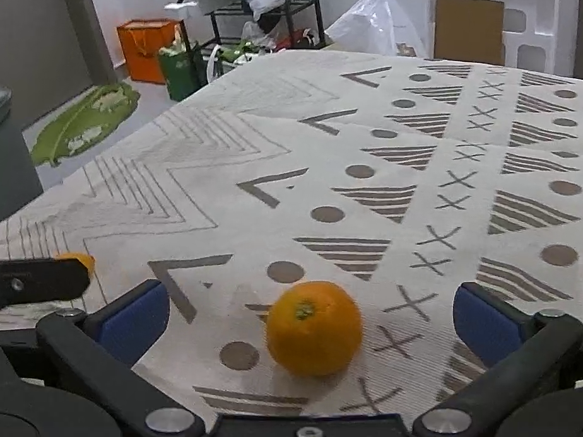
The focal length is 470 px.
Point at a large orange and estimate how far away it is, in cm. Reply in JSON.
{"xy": [315, 323], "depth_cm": 17.1}
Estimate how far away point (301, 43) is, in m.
1.84
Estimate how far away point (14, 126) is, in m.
1.33
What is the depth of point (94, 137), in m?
2.06
